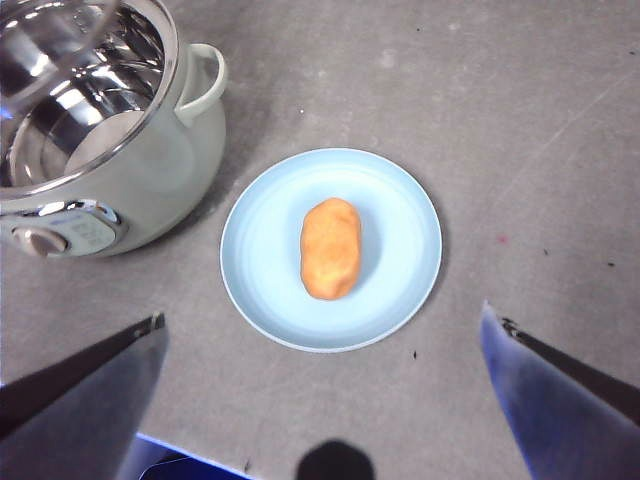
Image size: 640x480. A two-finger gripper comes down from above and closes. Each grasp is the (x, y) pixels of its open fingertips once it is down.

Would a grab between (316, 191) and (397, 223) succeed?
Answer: No

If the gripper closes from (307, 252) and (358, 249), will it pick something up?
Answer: No

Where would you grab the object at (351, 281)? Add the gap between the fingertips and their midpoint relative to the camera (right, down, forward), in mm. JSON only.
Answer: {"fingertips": [[292, 252], [374, 249]], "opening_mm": 72, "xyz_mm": [4, 11, 396]}

